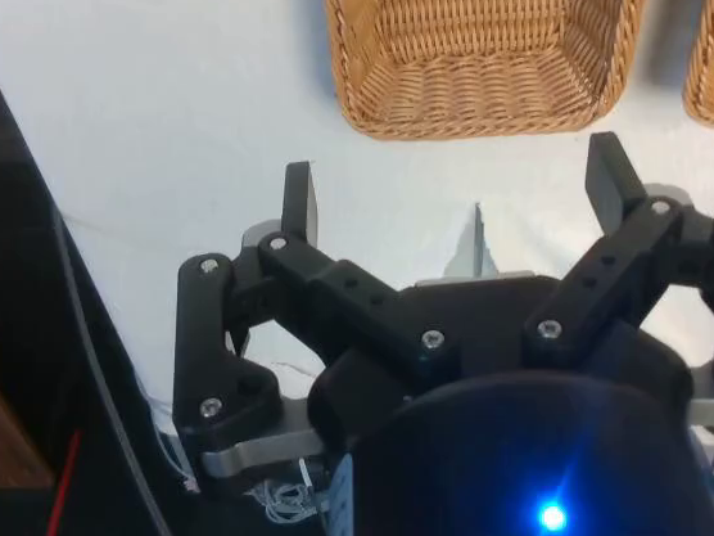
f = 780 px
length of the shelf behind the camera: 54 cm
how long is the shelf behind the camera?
54 cm
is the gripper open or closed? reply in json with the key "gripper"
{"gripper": "open"}
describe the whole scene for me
a black robot gripper with its fingers spread reaches over a white surface, and a bright blue light glows on its body. a tan wicker basket sits at the top, with part of another one at the right edge. off to the left it's dark, with a cable running along the edge of the white surface.
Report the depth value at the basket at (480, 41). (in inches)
22.5
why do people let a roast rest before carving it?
resting helps the meat hold onto its juices when it's cut.
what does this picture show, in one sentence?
it's a view from a robot's wrist of a black two-fingered gripper over a white surface with woven baskets near the top.
